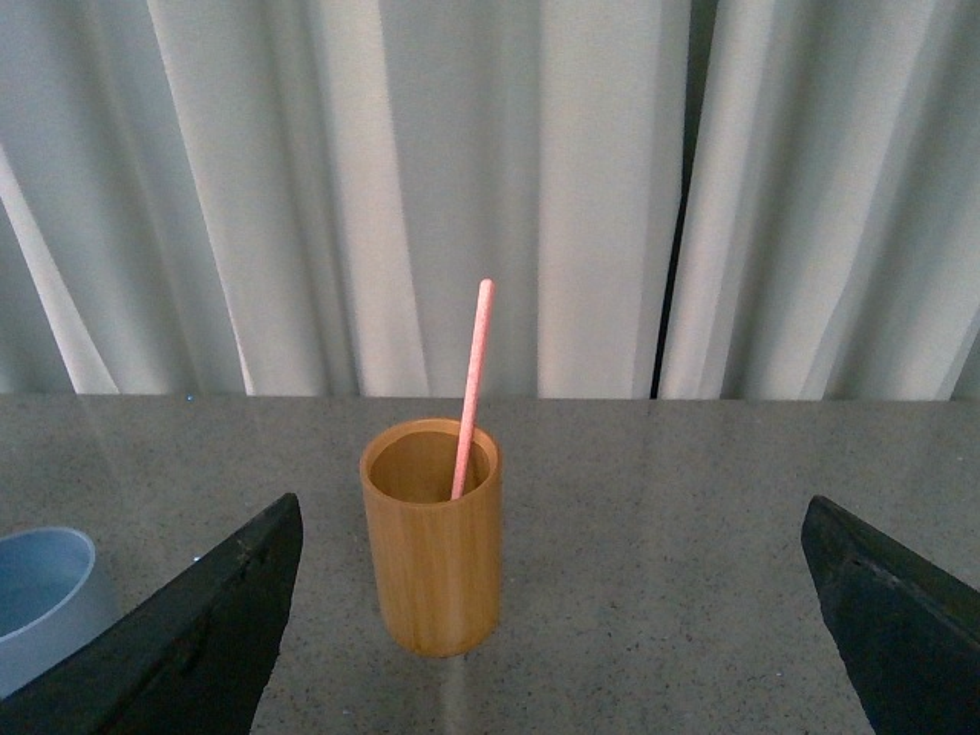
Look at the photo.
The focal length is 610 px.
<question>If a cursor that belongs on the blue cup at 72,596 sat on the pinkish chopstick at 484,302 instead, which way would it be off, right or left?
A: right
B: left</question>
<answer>A: right</answer>
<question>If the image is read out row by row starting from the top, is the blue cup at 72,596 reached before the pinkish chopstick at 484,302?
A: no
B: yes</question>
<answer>A: no</answer>
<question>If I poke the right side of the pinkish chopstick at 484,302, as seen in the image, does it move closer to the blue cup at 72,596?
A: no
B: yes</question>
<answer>B: yes</answer>
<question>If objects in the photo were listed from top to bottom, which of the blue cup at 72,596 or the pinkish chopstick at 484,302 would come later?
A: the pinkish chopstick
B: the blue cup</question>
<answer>B: the blue cup</answer>
